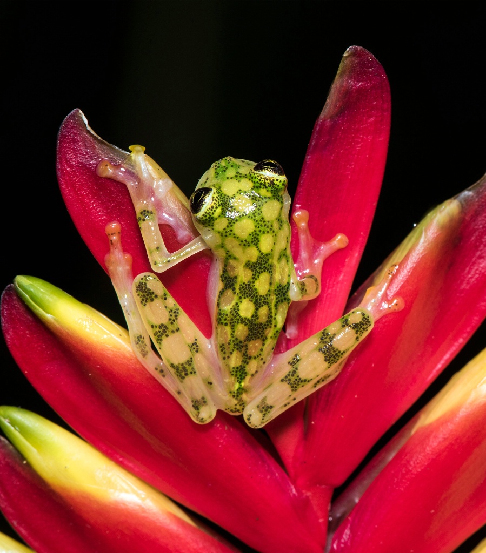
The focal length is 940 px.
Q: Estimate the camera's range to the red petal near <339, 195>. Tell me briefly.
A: 8.3 cm.
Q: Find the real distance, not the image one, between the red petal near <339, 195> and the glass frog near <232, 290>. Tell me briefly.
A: 1.3 cm or so.
